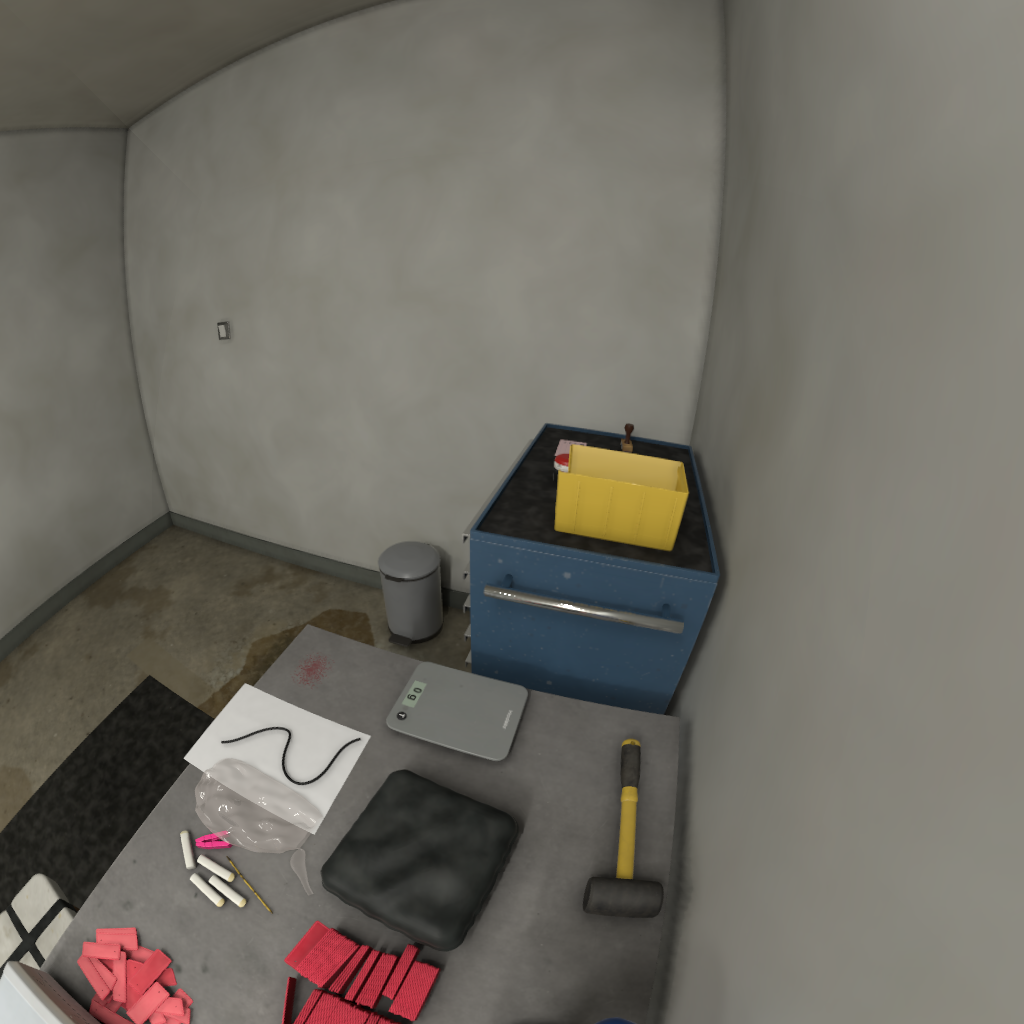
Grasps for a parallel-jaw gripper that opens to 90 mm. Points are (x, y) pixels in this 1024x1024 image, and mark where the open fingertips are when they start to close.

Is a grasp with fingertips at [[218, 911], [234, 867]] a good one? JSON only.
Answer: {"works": true}

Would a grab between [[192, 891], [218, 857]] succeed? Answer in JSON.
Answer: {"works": true}

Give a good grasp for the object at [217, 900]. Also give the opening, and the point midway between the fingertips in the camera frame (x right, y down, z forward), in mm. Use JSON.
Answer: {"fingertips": [[204, 904], [226, 862]], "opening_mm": 84, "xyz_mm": [-431, 541, 411]}

